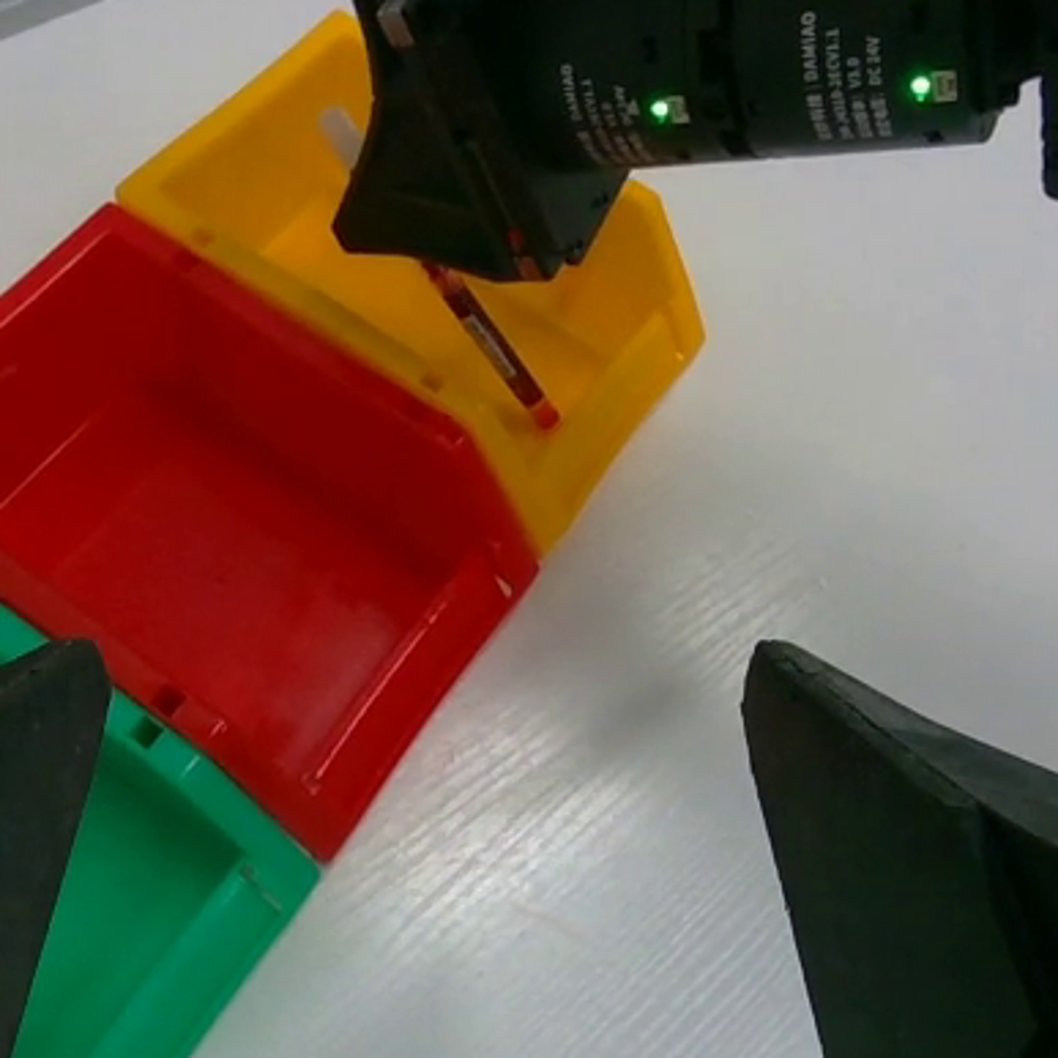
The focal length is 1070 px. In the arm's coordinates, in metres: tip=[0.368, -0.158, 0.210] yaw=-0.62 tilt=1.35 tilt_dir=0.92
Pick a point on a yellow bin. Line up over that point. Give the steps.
Yellow bin: at (250, 187)
Where the gripper would land: (367, 891)
Offset right in the picture ≈ -0.054 m
Offset up in the picture ≈ 0.246 m
Picture right, in the arm's axes = (cos(yaw), sin(yaw)) = (cos(-0.62), sin(-0.62)) = (0.814, -0.581)
Picture up, in the arm's axes = (-sin(yaw), cos(yaw)) = (0.581, 0.814)
Move = offset right × picture right + offset up × picture up = -0.054 × (0.814, -0.581) + 0.246 × (0.581, 0.814) = (0.099, 0.232) m
New position = tip + move = (0.368, -0.158) + (0.099, 0.232) = (0.467, 0.074) m
Distance to move = √(0.099² + 0.232²) = 0.252 m
Lined up before moving (within 0.02 m)? 0.252 ≥ 0.02, so no
